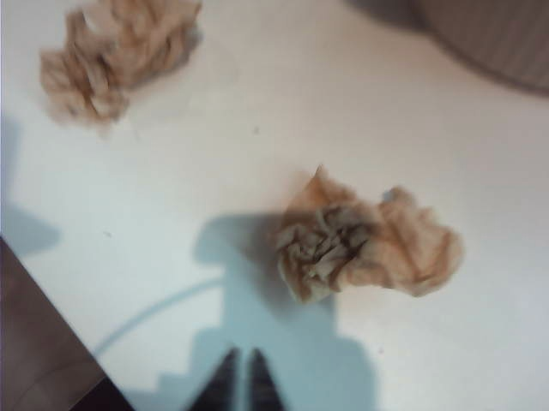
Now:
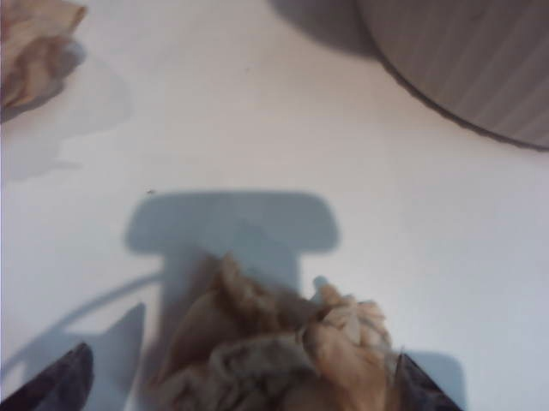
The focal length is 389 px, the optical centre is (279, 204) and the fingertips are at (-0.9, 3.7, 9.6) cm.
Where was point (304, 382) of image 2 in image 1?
[377, 237]
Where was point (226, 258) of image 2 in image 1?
[319, 167]
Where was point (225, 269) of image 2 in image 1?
[319, 173]
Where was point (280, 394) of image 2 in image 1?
[360, 244]
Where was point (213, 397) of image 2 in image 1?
[313, 244]
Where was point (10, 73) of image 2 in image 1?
[161, 47]
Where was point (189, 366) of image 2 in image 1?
[297, 223]
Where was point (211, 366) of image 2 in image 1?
[315, 219]
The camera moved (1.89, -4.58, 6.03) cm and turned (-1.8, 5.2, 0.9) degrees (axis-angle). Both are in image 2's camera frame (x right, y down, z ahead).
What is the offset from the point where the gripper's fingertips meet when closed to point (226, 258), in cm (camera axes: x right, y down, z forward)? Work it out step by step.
Match in image 1: (319, 167)
Lens distortion: small
Corrected for the turn = (319, 167) rotated by (1.8, -5.2, -0.9) degrees = (283, 154)
Disparity in y = 154 - 258 = -104 px
Pixels from centre = 154 - 204 = -50 px
Depth = (focal length * move down - pixels from centre * move ahead) / disparity = (389 * (-4.58) - (-50) * 6.03) / (-104) = (-1781.62 - (-301.5)) / (-104) = -1480.12 / (-104) = 14.2 cm
Right of the camera = (x - centre x) * depth / focal length = (226 - 279) * 14.2 / 389 = -1.9 cm
Down from the camera = (y - centre y) * depth / focal length = (258 - 204) * 14.2 / 389 = 2.0 cm
From the fingertips = (right, down, depth) - fingertips = (-1.9, 2.0, 14.2) - (-0.9, 3.7, 9.6) = (-1.0, -1.7, 4.6) cm
Would closing now pinch that exact spot? no
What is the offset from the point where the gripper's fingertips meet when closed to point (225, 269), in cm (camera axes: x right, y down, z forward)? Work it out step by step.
Match in image 1: (319, 173)
Lens distortion: small
Corrected for the turn = (319, 173) rotated by (1.8, -5.2, -0.9) degrees = (283, 161)
Disparity in y = 161 - 269 = -108 px
Pixels from centre = 161 - 204 = -43 px
Depth = (focal length * move down - pixels from centre * move ahead) / disparity = (389 * (-4.58) - (-43) * 6.03) / (-108) = (-1781.62 - (-259.29)) / (-108) = -1522.33 / (-108) = 14.1 cm
Right of the camera = (x - centre x) * depth / focal length = (225 - 279) * 14.1 / 389 = -2.0 cm
Down from the camera = (y - centre y) * depth / focal length = (269 - 204) * 14.1 / 389 = 2.4 cm
From the fingertips = (right, down, depth) - fingertips = (-2.0, 2.4, 14.1) - (-0.9, 3.7, 9.6) = (-1.1, -1.3, 4.5) cm
Would closing now pinch that exact spot? no
